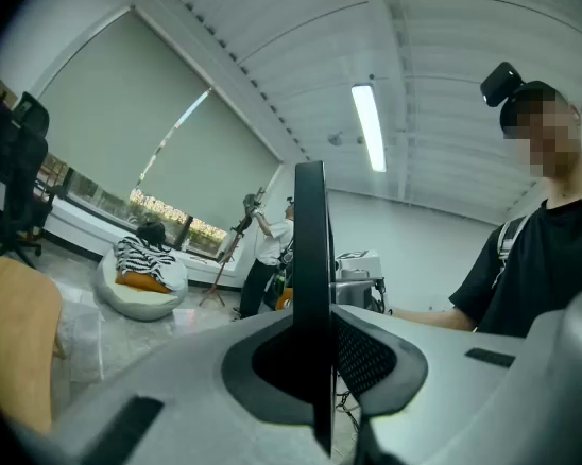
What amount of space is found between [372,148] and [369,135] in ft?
0.582

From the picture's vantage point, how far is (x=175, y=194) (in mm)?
1786

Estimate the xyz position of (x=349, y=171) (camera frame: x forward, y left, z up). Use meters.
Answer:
(2.587, -1.024, 1.085)

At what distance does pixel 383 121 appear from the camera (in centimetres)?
134.1

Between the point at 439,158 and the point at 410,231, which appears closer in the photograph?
the point at 439,158

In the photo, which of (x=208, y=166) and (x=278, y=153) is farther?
(x=278, y=153)

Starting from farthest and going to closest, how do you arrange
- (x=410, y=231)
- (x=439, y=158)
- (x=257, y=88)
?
1. (x=410, y=231)
2. (x=257, y=88)
3. (x=439, y=158)

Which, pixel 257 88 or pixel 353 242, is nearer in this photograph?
pixel 257 88

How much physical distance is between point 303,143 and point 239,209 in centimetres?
153.3

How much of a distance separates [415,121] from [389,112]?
0.987 ft

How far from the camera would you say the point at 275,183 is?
8.924 feet

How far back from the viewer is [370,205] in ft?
8.623

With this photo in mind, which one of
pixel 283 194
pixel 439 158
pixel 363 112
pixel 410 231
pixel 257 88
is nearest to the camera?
pixel 363 112

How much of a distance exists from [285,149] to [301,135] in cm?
36.9

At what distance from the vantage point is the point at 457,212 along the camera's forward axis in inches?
68.32

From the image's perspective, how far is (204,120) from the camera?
1.707 metres

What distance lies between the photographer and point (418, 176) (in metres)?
1.808

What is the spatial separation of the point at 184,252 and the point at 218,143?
1548 millimetres

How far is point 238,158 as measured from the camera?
2221 mm

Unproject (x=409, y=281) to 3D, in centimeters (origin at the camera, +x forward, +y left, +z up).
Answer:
(192.6, -171.1, -74.8)

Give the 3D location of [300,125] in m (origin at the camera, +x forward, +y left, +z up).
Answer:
(2.132, -0.102, 1.602)

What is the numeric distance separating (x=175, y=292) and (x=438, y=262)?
128.27 inches

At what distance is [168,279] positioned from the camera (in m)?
1.252
